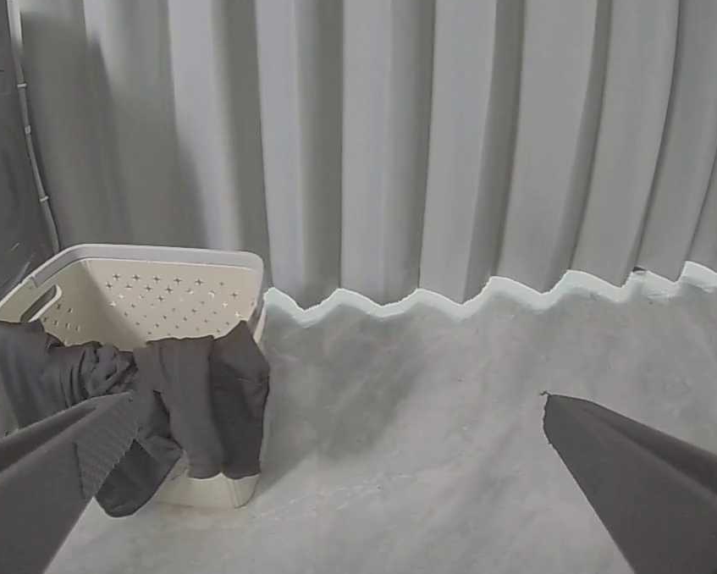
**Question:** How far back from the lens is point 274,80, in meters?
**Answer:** 0.850 meters

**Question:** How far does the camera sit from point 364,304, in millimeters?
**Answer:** 1162 millimeters

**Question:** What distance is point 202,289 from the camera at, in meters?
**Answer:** 0.722 meters

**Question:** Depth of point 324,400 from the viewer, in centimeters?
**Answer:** 89.7 centimeters

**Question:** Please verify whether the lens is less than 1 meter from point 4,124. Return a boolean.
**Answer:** true

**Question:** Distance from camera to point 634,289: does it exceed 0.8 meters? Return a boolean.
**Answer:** true

